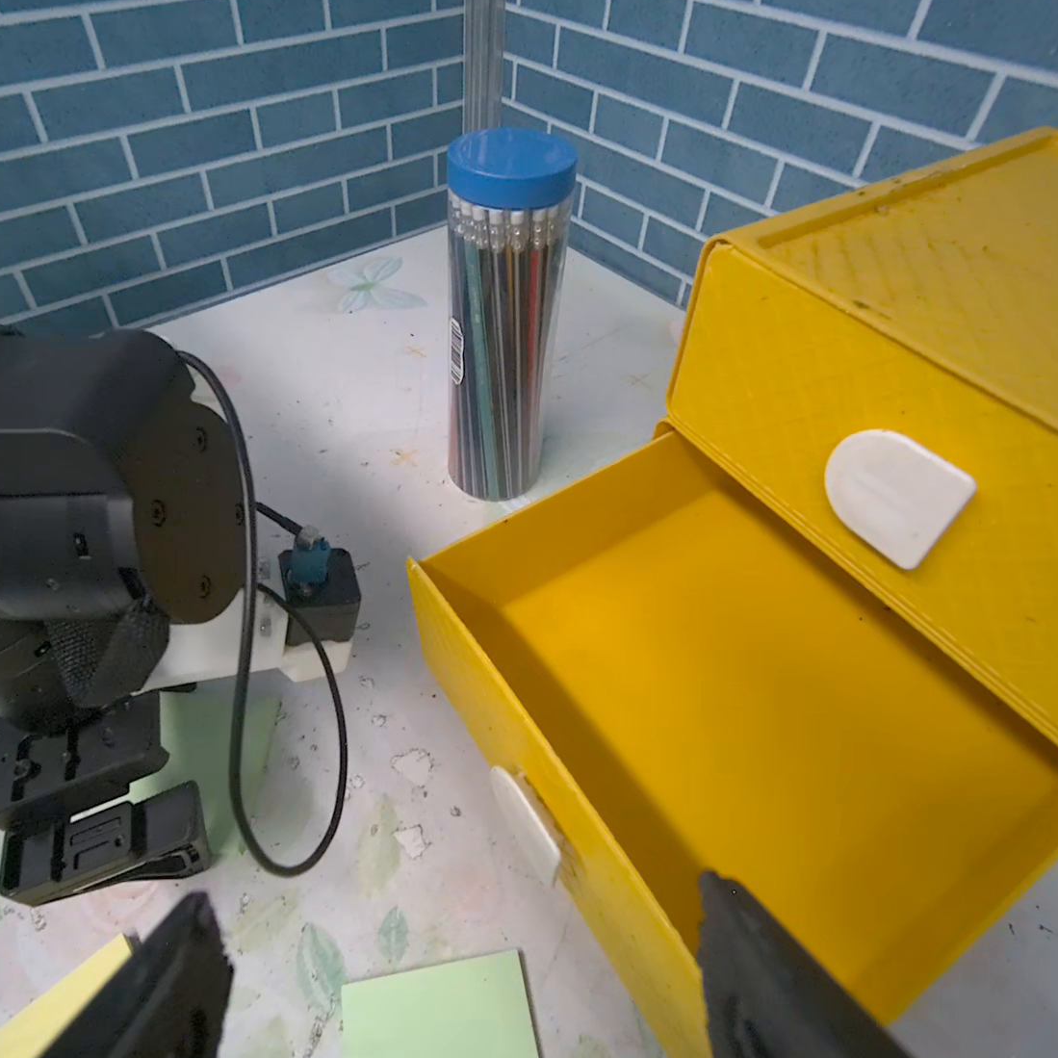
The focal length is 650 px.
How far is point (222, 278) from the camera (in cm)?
70.1
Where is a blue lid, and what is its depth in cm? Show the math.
Position in the image: (508, 167)
Opposite edges: (449, 168), (575, 168)
Apparent span = 575 - 449 = 126 px
True span ≈ 6.2 cm
Depth = focal length · true span / apparent span = 650 · 6.2 / 126 = 32.0 cm
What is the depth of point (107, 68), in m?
0.55
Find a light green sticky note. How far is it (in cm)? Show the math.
Position in the image: (438, 1026)
Opposite edges: (342, 1033), (533, 1023)
Apparent span = √((533 - 342)² + (1033 - 1023)²) = 191 px
True span ≈ 7.9 cm
Depth = focal length · true span / apparent span = 650 · 7.9 / 191 = 26.9 cm
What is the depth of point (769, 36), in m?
0.50
